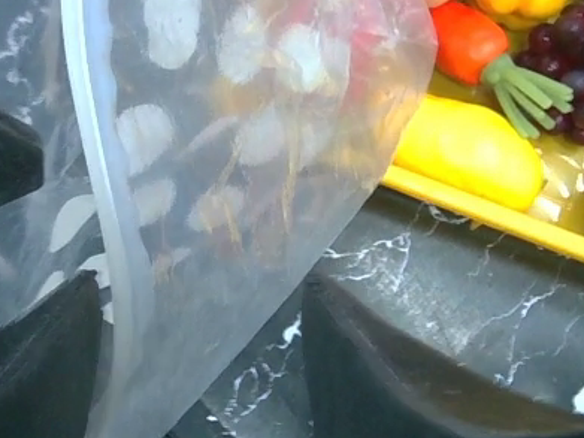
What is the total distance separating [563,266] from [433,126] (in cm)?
13.3

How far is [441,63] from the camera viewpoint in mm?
437

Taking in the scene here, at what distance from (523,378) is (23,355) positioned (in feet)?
1.32

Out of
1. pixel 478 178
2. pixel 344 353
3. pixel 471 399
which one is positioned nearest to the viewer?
pixel 471 399

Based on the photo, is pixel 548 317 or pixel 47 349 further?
pixel 548 317

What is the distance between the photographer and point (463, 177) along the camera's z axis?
0.41 meters

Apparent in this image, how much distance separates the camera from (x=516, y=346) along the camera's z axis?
0.44 metres

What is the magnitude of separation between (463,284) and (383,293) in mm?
53

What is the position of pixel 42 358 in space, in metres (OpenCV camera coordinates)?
(-0.036, 0.020, 0.091)

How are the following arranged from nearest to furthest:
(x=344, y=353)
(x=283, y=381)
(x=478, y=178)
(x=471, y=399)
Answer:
1. (x=471, y=399)
2. (x=344, y=353)
3. (x=478, y=178)
4. (x=283, y=381)

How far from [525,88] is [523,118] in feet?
0.07

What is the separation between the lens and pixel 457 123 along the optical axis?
16.23 inches

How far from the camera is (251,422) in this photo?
1.418ft

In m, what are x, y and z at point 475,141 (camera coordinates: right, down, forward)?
(0.110, -0.047, 0.409)

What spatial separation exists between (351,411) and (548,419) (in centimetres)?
3.2

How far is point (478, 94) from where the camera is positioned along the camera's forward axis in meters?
0.46

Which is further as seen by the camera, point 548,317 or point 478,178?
point 548,317

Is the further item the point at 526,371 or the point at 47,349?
the point at 526,371

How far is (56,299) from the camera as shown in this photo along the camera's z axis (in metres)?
0.12

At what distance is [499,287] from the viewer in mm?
449

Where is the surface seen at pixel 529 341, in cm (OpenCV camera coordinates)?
(15.2, 7.9, 44.3)

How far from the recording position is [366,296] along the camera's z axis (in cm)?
44.7

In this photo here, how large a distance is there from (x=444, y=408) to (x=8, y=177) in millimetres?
112
